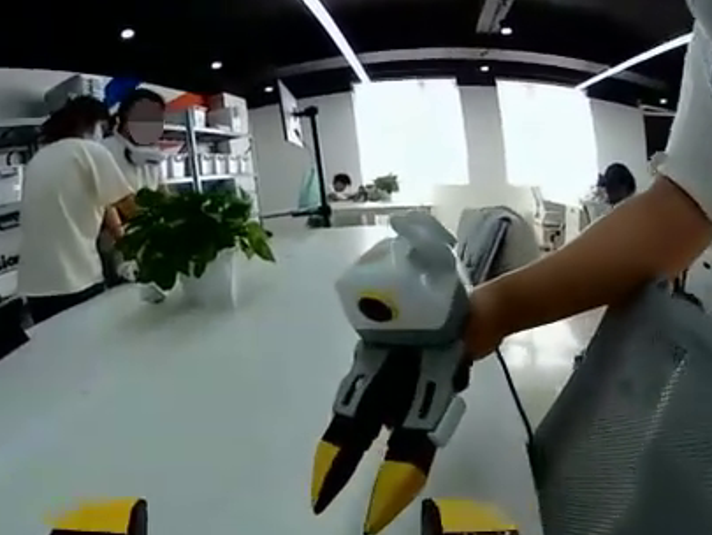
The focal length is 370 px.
Looking at this photo, would you say the spot at pixel column 535, row 197 is nearer to the camera than the spot at pixel column 494, row 314?
no
Looking at this photo, would you say the spot at pixel column 247, row 389 is nearer to the camera than the spot at pixel column 364, row 213?
yes
Looking at this photo, would you say the spot at pixel column 102, row 329 is nearer to the camera than the spot at pixel column 294, row 83?
yes
Between the spot at pixel column 294, row 83 and the spot at pixel column 535, row 197, what's the distance? Use a full sentence.
The 3D distance between the spot at pixel column 294, row 83 and the spot at pixel column 535, row 197 comes to 13.5 feet.
depth of the spot at pixel column 340, row 46
Use a full sentence.
Judging by eye, the spot at pixel column 340, row 46 is 12.3 feet from the camera.
Find the distance between the spot at pixel column 494, row 314 and the spot at pixel column 247, row 389. Use a full sentence.
Measured point to point, the spot at pixel column 494, row 314 and the spot at pixel column 247, row 389 are 1.1 feet apart.
Measure the spot at pixel column 364, row 213 to the spot at pixel column 340, row 46, straight line. Use a full sentence.
The actual distance between the spot at pixel column 364, row 213 and the spot at pixel column 340, row 46 is close to 6.6 feet.
